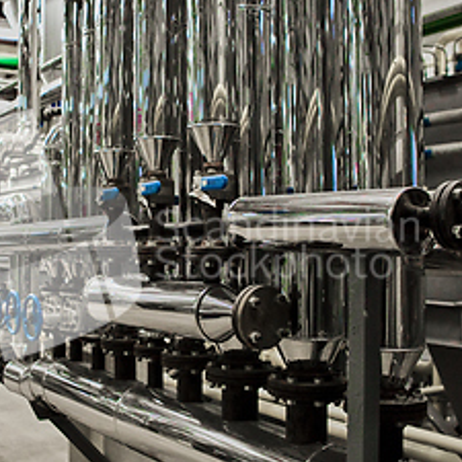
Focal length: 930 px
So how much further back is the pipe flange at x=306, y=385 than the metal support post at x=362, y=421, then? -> It's 0.41 m deeper.
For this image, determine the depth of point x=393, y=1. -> I'd estimate 2.91 m.
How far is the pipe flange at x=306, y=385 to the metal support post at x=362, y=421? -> I'd say 0.42 m.
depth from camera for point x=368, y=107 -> Somewhere near 2.92 m.
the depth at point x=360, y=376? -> Approximately 2.63 m.
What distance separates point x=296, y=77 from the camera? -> Point x=296, y=77 sits about 3.13 m away.
